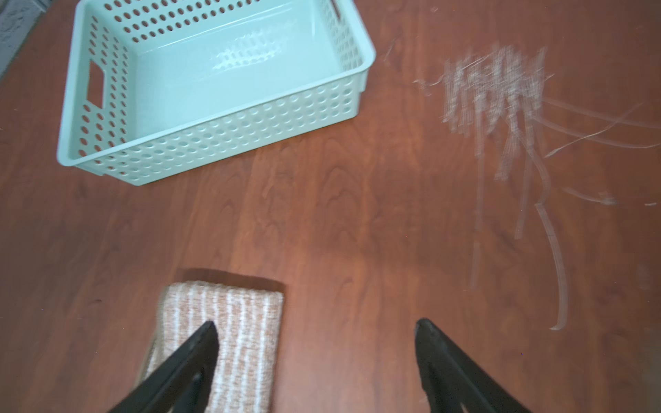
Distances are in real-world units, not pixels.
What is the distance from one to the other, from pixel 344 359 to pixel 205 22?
0.49 meters

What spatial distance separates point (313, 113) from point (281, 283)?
18.8cm

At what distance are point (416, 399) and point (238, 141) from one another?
312 mm

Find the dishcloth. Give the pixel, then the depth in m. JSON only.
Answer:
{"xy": [232, 314], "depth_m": 0.241}

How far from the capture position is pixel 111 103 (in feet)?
1.06

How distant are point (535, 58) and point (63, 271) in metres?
0.68

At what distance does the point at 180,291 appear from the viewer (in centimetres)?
24.8

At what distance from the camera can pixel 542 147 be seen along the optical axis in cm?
27.3

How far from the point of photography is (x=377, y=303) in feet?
0.80

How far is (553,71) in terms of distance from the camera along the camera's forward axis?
0.987 feet

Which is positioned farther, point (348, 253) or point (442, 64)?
point (442, 64)

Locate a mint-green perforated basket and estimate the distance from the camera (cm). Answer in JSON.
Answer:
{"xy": [222, 146], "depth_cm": 28.1}

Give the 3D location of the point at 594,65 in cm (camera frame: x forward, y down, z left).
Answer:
(29.7, -16.6, -34.9)

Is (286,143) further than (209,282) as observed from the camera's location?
Yes

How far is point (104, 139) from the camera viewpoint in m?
0.29

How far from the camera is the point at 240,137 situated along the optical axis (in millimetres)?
273

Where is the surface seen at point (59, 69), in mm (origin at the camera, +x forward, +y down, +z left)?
(431, -235, 491)

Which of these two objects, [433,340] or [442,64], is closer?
[433,340]

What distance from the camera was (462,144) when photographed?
287 millimetres
